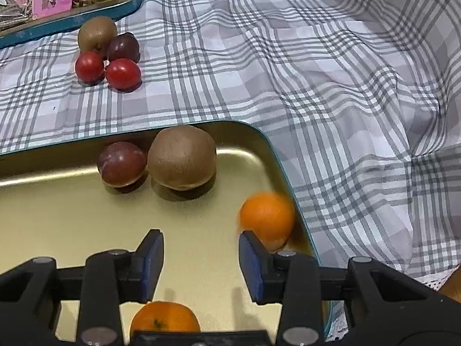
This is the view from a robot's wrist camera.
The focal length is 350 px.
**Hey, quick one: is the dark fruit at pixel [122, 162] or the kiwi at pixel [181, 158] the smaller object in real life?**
dark fruit

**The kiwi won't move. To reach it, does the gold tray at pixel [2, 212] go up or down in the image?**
up

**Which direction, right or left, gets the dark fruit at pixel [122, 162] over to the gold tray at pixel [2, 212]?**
left

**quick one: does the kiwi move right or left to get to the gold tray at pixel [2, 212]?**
left

